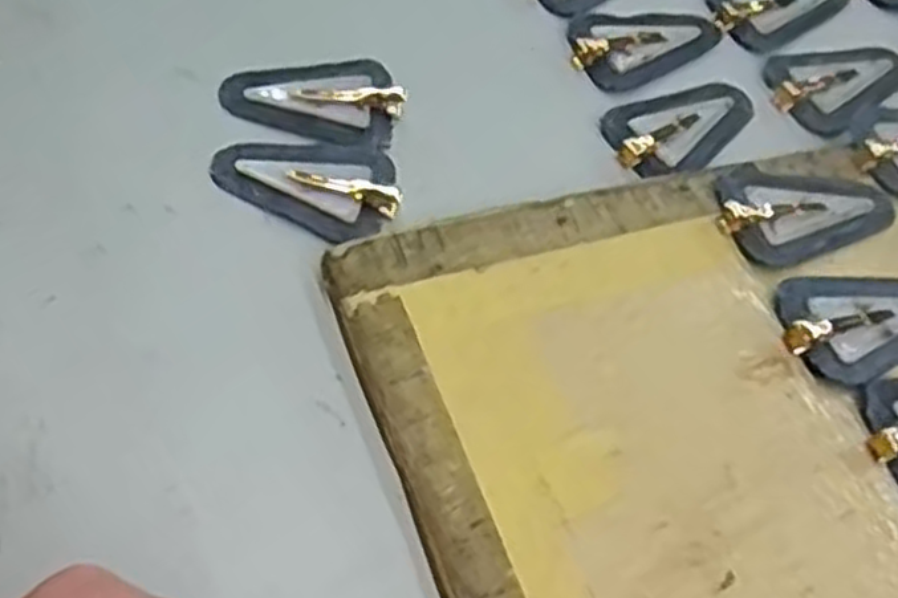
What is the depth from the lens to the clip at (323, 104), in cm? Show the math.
Edges: (218, 89), (402, 105)
Real size parallel to the image plane ≈ 7.2 cm
Size in pixels = √((402 − 218)² + (105 − 89)²) = 185 px
Focal length ≈ 930 px
Distance from the camera = focal length × real size / size in pixels = 930 × 7.2 / 185 = 36.2 cm
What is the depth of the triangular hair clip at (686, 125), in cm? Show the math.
Edges: (606, 143), (753, 107)
Real size parallel to the image plane ≈ 6.1 cm
Size in pixels = √((753 − 606)² + (143 − 107)²) = 151 px
Distance from the camera = focal length × real size / size in pixels = 930 × 6.1 / 151 = 37.6 cm
